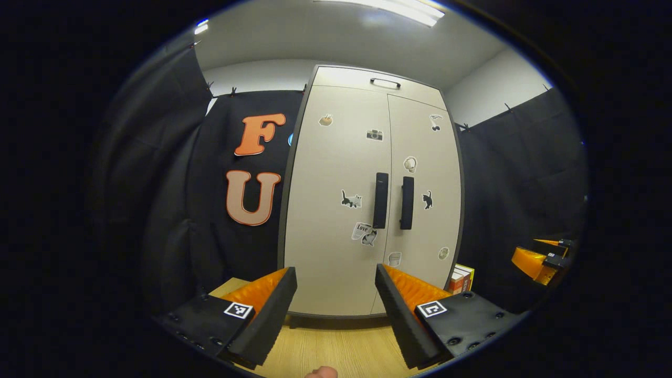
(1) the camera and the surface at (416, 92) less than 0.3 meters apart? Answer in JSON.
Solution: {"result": false}
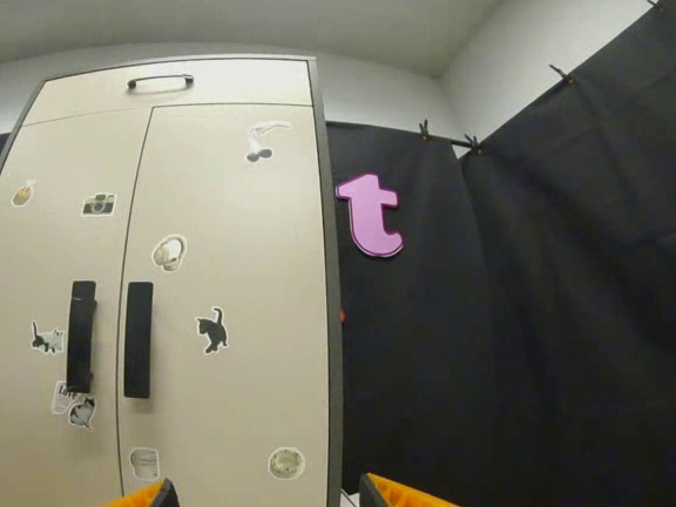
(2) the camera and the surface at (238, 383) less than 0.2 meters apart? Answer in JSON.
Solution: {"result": false}
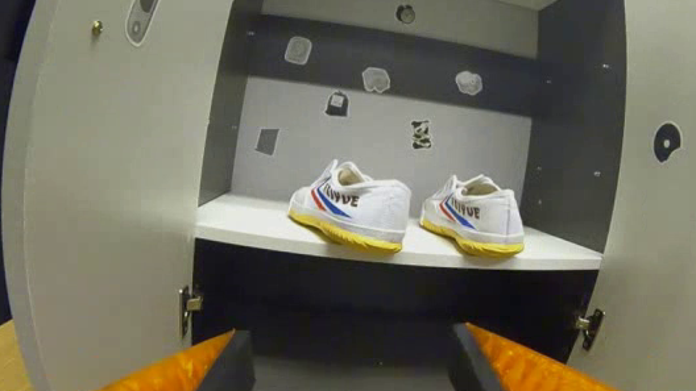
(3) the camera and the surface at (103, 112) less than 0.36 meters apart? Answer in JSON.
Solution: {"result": true}
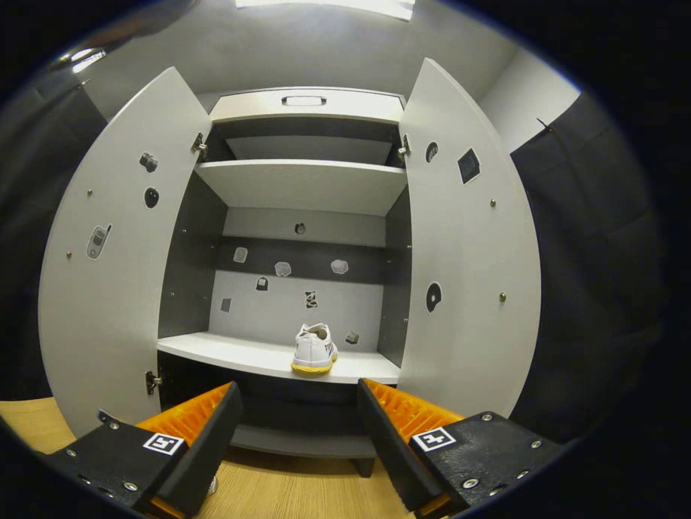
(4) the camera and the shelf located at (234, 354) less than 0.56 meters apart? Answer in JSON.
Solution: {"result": true}
